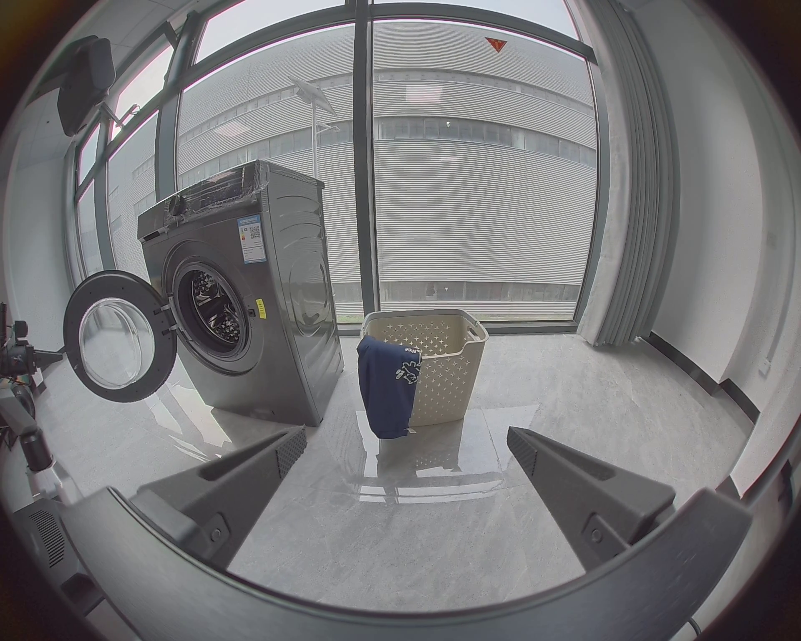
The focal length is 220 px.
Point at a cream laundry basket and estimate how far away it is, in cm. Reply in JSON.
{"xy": [456, 358], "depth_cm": 59.7}
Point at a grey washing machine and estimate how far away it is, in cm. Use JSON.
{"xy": [250, 293], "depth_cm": 48.4}
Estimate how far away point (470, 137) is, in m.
0.92
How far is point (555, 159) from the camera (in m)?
0.92
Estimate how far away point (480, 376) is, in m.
0.96
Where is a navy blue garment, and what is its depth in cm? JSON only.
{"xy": [386, 384], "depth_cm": 54.9}
